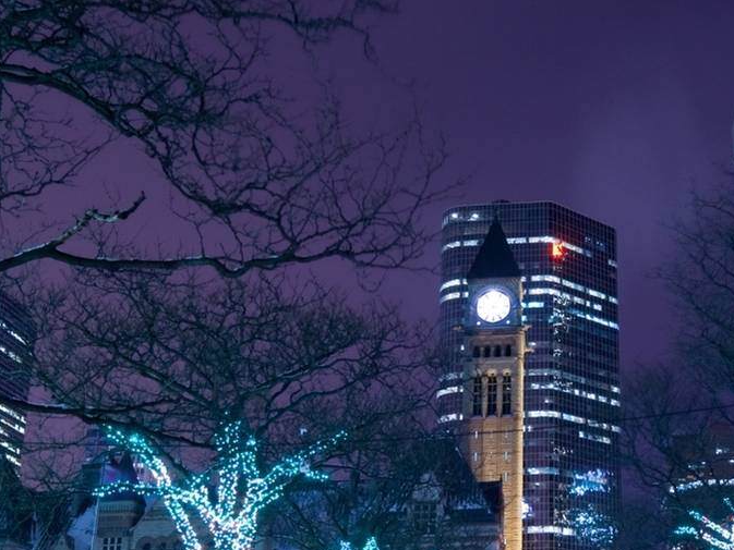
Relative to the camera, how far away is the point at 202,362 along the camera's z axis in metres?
27.3

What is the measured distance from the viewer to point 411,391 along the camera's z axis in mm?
37154

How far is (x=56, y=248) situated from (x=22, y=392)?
16659 millimetres

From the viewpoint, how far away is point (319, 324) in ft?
94.7

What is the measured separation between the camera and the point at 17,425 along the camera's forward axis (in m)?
30.0

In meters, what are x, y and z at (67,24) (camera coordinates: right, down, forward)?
(-3.23, -2.71, 12.98)

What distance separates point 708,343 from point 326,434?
10.2 metres

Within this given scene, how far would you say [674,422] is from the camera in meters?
35.1

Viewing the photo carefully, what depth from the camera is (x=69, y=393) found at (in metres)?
27.9

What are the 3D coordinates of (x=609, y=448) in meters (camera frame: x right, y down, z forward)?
(7.27, 5.20, 33.82)

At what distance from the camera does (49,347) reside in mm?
28470

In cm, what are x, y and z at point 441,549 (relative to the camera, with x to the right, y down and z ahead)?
(366, 1333, 5520)

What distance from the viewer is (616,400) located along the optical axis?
41.1 metres

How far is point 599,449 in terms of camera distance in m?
38.7
